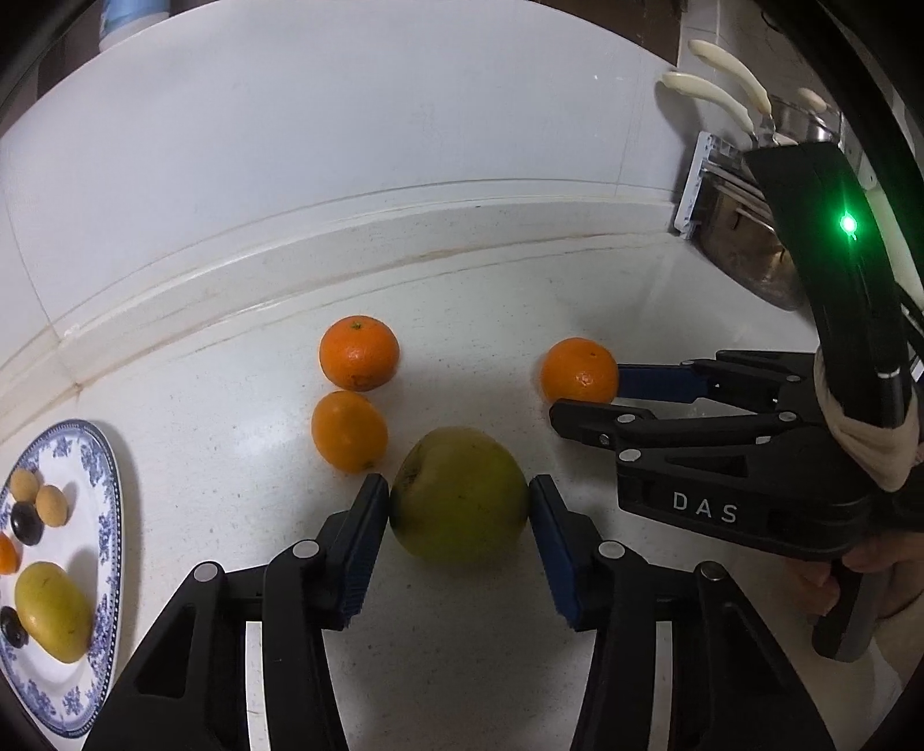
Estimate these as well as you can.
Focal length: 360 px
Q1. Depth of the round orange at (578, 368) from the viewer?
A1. It's roughly 15.8 cm from the lens.

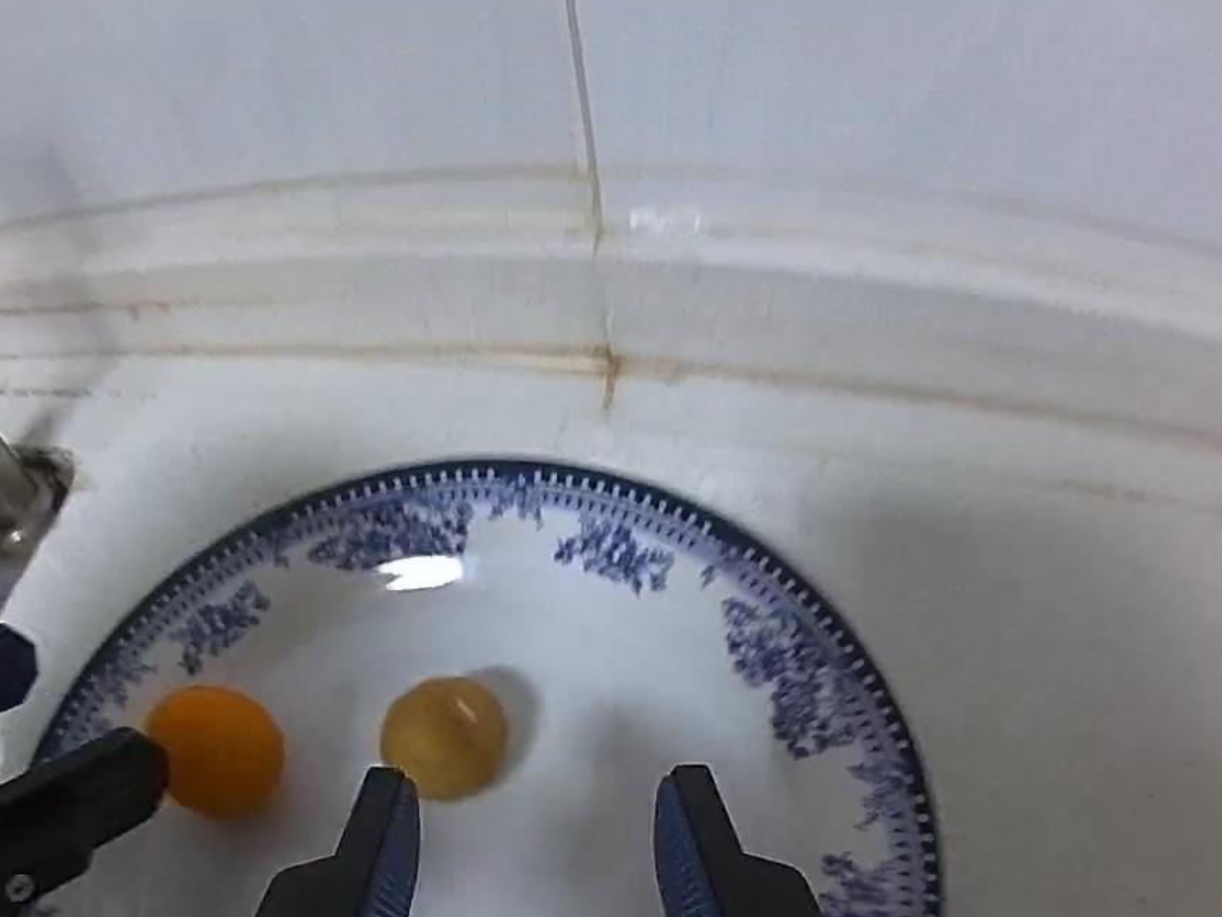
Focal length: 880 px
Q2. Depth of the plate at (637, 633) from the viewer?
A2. It's roughly 20.8 cm from the lens.

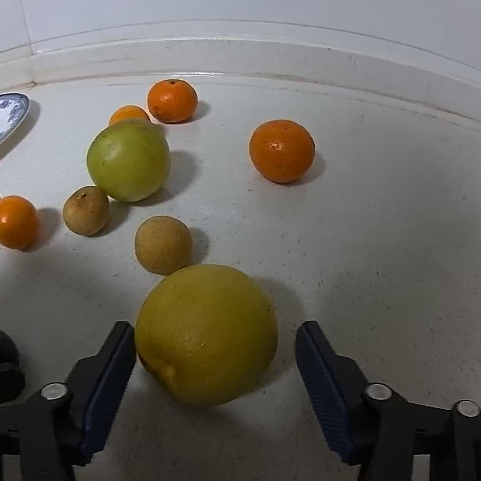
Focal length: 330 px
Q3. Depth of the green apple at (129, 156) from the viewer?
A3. It's roughly 16.6 cm from the lens.

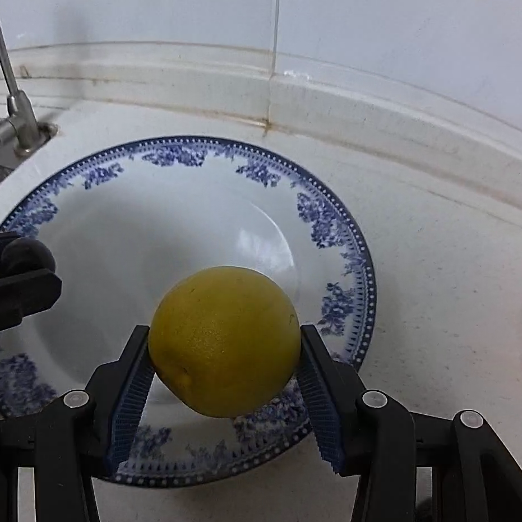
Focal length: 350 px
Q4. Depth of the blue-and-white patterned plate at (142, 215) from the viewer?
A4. It's roughly 20.5 cm from the lens.

